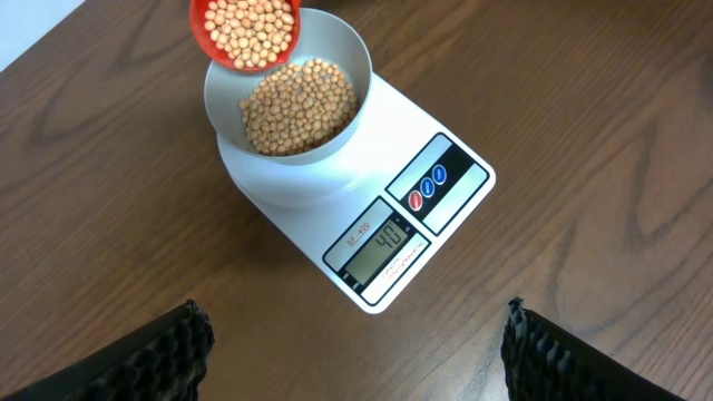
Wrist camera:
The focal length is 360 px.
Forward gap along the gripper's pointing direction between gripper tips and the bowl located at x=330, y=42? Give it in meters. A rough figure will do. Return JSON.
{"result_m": 0.23}
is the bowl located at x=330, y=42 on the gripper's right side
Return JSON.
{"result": false}
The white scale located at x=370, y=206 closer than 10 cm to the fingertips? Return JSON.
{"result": false}
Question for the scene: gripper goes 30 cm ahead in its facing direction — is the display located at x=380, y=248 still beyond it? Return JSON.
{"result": false}
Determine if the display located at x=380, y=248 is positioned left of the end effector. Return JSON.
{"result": false}
